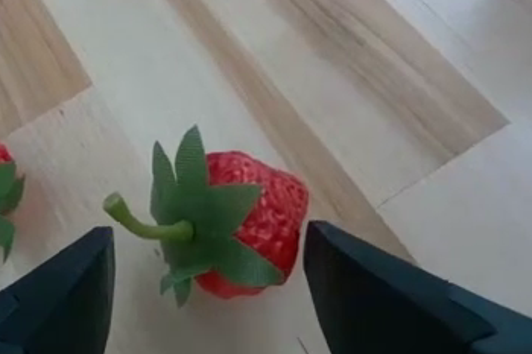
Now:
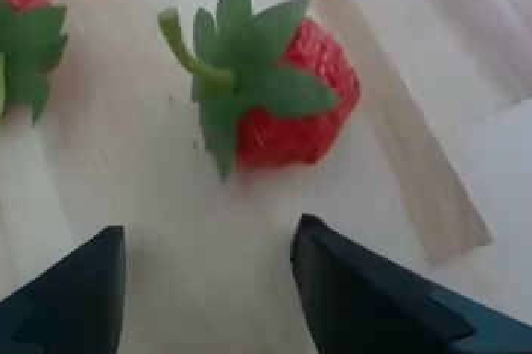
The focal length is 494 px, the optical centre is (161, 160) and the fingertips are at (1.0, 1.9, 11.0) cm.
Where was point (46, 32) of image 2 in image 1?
[2, 180]
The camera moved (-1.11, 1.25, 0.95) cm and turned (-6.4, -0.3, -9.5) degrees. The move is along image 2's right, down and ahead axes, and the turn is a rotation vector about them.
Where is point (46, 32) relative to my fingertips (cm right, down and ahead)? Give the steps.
Match in image 1: (2, 180)
Lens distortion: small
Without the rotation = (2, 180) rotated by (6.4, 0.3, 9.5) degrees = (8, 99)
Shift in y = 99 - 32 = 67 px
Pixels from centre = 99 - 160 = -61 px
Depth = (focal length * move down - pixels from centre * move ahead) / shift = (494 * 1.25 - (-61) * 0.95) / 67 = (617.5 - (-57.95)) / 67 = 675.45 / 67 = 10.1 cm
Right of the camera = (x - centre x) * depth / focal length = (46 - 161) * 10.1 / 494 = -2.4 cm
Down from the camera = (y - centre y) * depth / focal length = (32 - 160) * 10.1 / 494 = -2.6 cm
Offset = (right, down, depth) - fingertips = (-2.4, -2.6, 10.1) - (1.0, 1.9, 11.0) = (-3.4, -4.5, -0.9) cm
If I closed now, would that point be between the fingertips? no
